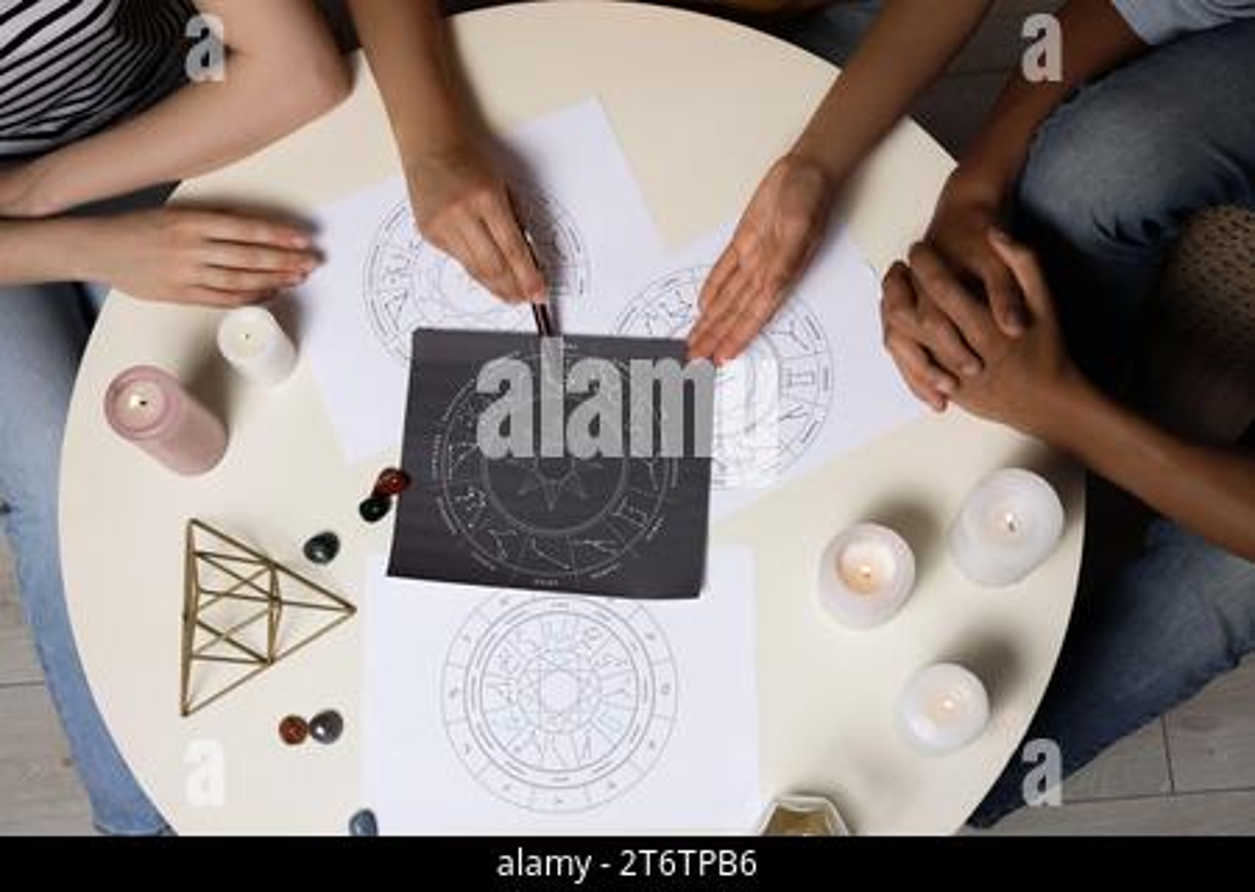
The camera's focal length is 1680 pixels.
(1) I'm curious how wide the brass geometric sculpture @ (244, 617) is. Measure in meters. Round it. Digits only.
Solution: 0.12
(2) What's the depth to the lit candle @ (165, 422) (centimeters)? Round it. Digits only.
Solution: 115
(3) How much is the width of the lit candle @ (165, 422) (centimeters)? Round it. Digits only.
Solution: 5
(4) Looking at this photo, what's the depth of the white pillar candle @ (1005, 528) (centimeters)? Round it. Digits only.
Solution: 112
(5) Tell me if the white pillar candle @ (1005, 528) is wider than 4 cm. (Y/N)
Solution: Y
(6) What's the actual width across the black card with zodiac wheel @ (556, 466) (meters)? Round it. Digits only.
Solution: 0.22
